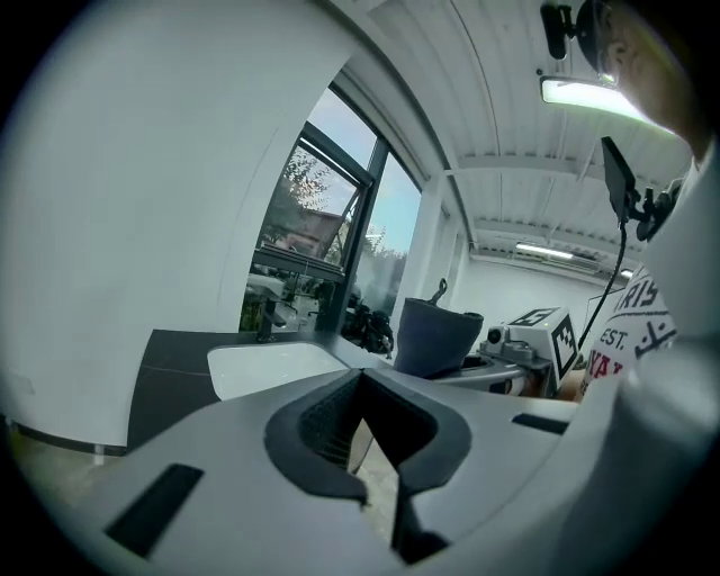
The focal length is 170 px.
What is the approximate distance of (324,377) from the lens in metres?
0.091

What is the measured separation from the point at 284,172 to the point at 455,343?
3.922 feet

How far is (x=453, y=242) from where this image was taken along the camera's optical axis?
8.338 ft

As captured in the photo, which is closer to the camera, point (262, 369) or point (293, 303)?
point (262, 369)

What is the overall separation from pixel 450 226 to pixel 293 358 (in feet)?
9.727

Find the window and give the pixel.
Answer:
(315, 224)

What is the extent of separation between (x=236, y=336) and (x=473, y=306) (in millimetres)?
4277

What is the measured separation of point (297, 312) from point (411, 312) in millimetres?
1311

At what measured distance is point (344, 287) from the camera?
139.3 cm

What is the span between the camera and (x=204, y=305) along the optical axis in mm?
506

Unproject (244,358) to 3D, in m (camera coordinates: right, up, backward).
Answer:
(-0.386, -0.238, -0.483)

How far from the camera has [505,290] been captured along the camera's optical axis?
3.130 metres

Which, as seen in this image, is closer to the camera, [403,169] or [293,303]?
[293,303]

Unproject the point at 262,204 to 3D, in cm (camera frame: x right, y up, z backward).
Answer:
(-39.2, 33.7, -59.3)

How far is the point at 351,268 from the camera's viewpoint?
137.1cm

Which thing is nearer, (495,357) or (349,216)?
(495,357)

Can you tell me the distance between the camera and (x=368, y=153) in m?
1.381

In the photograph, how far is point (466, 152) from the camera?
1549 millimetres
